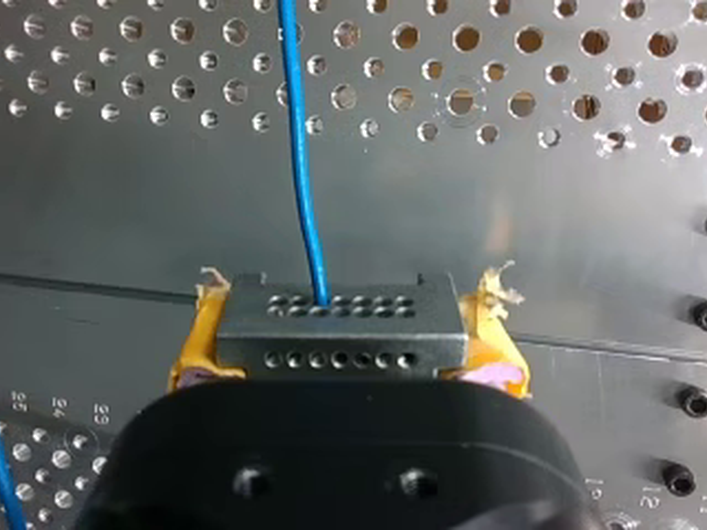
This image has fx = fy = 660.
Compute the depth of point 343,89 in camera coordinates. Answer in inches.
About 9.1 inches.

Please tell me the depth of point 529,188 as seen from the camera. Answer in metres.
Depth: 0.225 metres.

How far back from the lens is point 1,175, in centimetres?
About 26.4 centimetres.

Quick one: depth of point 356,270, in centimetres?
Approximately 24.4 centimetres.

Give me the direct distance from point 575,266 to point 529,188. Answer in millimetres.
They're about 31 millimetres apart.

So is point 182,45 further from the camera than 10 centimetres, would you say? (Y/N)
Y

